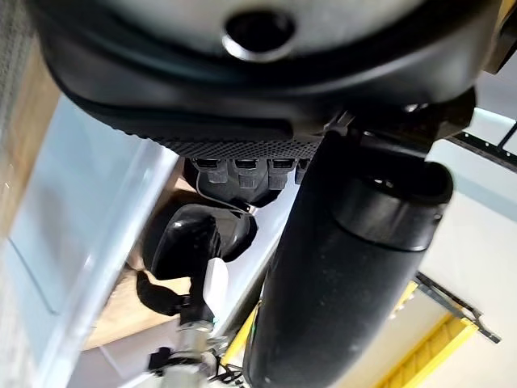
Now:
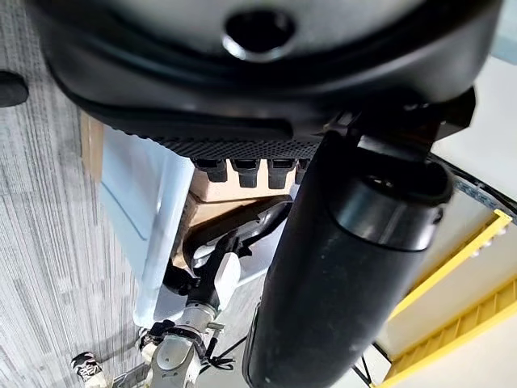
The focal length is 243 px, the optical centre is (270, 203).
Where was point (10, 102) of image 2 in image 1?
out of view
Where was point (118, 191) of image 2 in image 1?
[28, 252]
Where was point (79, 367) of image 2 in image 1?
out of view
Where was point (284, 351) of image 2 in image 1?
on the gripper
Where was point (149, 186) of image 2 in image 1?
[73, 251]
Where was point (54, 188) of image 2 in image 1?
out of view
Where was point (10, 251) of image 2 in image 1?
out of view
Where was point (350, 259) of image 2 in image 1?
on the gripper
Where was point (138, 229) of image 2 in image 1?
[47, 302]
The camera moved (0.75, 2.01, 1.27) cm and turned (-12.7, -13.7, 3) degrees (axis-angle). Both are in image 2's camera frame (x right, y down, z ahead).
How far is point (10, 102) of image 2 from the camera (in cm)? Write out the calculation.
Match in image 1: out of view, so can't triangulate
Estimated depth ≈ 41.7 cm
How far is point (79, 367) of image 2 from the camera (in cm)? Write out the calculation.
Match in image 1: out of view, so can't triangulate
Estimated depth ≈ 103.7 cm
